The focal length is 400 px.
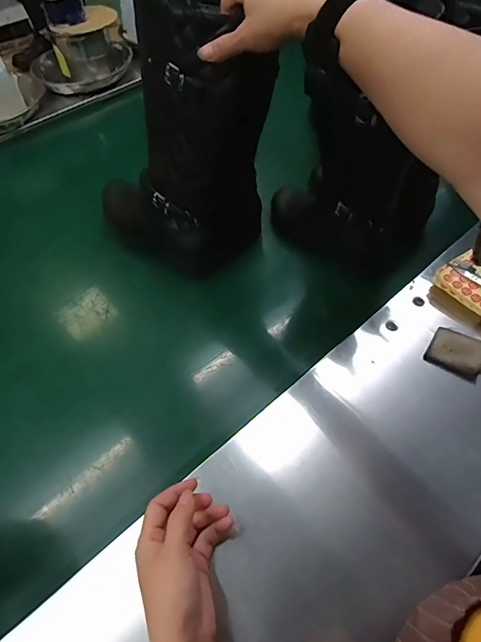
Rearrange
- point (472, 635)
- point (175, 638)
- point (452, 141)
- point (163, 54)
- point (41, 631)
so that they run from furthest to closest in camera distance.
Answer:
1. point (41, 631)
2. point (163, 54)
3. point (175, 638)
4. point (452, 141)
5. point (472, 635)

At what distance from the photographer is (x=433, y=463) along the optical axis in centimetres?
74.1

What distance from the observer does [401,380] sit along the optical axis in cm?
77.8

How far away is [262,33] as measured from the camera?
0.356 meters

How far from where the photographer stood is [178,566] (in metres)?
0.329

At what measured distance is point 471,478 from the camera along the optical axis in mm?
712

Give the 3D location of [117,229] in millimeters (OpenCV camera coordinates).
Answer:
(-205, -152, 658)

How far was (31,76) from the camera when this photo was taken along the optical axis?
920mm

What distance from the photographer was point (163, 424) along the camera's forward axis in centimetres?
91.6

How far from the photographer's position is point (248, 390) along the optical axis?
2.884ft

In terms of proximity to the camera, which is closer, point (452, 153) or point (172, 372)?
point (452, 153)

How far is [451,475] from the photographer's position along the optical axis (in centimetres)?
72.5

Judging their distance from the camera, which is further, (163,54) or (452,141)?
(163,54)

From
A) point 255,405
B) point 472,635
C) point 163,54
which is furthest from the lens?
point 255,405

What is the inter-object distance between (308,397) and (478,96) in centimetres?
64.0

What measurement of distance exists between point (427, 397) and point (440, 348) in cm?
28.8

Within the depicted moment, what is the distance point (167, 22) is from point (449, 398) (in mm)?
719

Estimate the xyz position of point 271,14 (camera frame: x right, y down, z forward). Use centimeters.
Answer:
(2.7, -26.6, 34.1)

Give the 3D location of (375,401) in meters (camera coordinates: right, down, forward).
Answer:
(0.266, 0.158, 0.797)

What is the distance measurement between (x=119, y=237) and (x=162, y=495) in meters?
0.438

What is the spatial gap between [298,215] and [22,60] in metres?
1.283

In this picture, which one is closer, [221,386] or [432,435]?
[432,435]

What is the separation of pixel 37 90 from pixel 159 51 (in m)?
0.683
